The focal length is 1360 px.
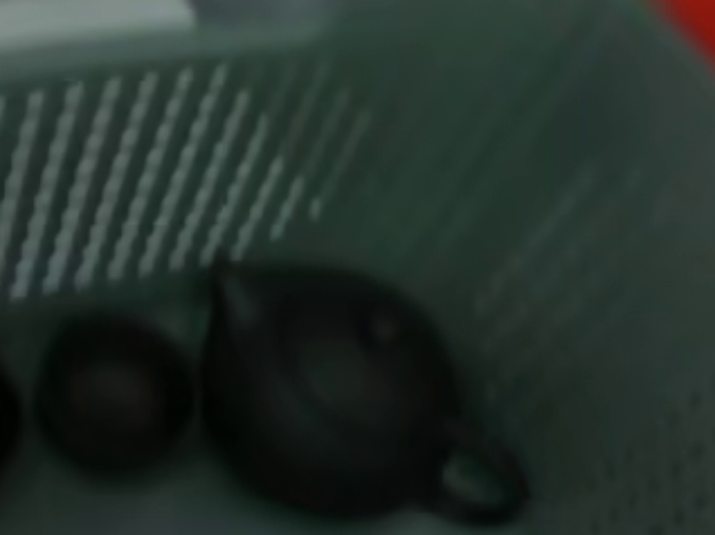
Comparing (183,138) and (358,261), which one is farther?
(358,261)

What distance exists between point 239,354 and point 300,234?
0.047 meters

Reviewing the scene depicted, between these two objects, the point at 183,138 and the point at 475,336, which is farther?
the point at 475,336

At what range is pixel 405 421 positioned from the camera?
0.392 m

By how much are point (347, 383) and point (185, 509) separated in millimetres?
62

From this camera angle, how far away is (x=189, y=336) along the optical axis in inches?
16.58

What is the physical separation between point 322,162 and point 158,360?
77 millimetres

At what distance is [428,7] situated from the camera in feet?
1.150

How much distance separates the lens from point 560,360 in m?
0.401

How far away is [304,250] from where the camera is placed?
1.399 feet

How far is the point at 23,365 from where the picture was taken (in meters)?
0.397

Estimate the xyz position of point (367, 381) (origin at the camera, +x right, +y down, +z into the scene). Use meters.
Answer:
(0.003, 0.032, 0.388)

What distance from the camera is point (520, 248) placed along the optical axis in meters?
0.400

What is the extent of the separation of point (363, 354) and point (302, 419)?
0.083 feet

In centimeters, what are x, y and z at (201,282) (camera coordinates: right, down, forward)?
(-4.8, 0.5, 41.9)

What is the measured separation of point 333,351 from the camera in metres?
0.389

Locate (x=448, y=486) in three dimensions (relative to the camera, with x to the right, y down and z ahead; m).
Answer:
(0.028, 0.067, 0.428)

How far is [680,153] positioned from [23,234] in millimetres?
172

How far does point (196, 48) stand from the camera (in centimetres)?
33.5

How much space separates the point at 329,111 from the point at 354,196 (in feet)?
0.139
